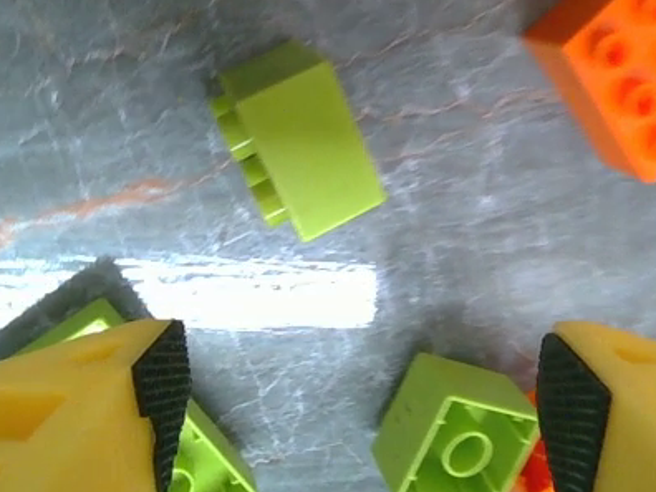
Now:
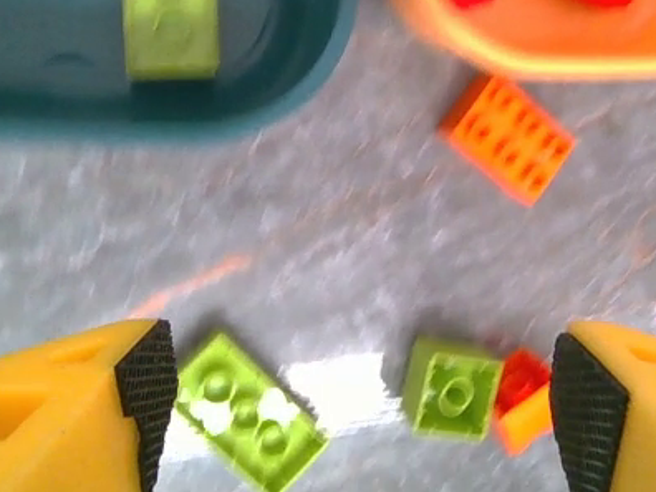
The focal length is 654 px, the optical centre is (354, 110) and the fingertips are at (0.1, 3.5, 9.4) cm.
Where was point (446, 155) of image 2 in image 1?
[527, 80]
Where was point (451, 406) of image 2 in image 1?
[459, 462]
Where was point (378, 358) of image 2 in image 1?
[354, 370]
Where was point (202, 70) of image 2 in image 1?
out of view
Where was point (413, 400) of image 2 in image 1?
[402, 442]
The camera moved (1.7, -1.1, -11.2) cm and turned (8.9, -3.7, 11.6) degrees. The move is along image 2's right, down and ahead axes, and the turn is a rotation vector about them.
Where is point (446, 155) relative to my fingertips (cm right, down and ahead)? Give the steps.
Match in image 1: (527, 80)
Lens distortion: small
With the camera's turn undone = (527, 80) rotated by (-8.9, 3.7, -11.6) degrees = (574, 142)
Shift in x = 574 - 446 = 128 px
Pixels from centre = 574 - 354 = 220 px
Depth = (focal length * move right - pixels from centre * move ahead) / shift = (654 * 1.7 - 220 * (-11.2)) / 128 = (1111.8 - (-2464)) / 128 = 3575.8 / 128 = 27.9 cm
Right of the camera = (x - centre x) * depth / focal length = (446 - 354) * 27.9 / 654 = 3.9 cm
Down from the camera = (y - centre y) * depth / focal length = (155 - 110) * 27.9 / 654 = 1.9 cm
Offset = (right, down, depth) - fingertips = (3.9, 1.9, 27.9) - (0.1, 3.5, 9.4) = (3.8, -1.6, 18.5) cm
Between the fingers? no
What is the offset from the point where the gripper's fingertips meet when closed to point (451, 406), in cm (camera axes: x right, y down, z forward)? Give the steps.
Match in image 1: (459, 462)
Lens distortion: small
With the camera's turn undone = (459, 462) rotated by (-8.9, 3.7, -11.6) degrees = (604, 575)
Shift in y = 575 - 406 = 169 px
Pixels from centre = 575 - 110 = 465 px
Depth = (focal length * move down - pixels from centre * move ahead) / shift = (654 * (-1.1) - 465 * (-11.2)) / 169 = (-719.4 - (-5208)) / 169 = 4488.6 / 169 = 26.6 cm
Right of the camera = (x - centre x) * depth / focal length = (451 - 354) * 26.6 / 654 = 3.9 cm
Down from the camera = (y - centre y) * depth / focal length = (406 - 110) * 26.6 / 654 = 12.0 cm
Offset = (right, down, depth) - fingertips = (3.9, 12.0, 26.6) - (0.1, 3.5, 9.4) = (3.8, 8.5, 17.2) cm
Between the fingers? no
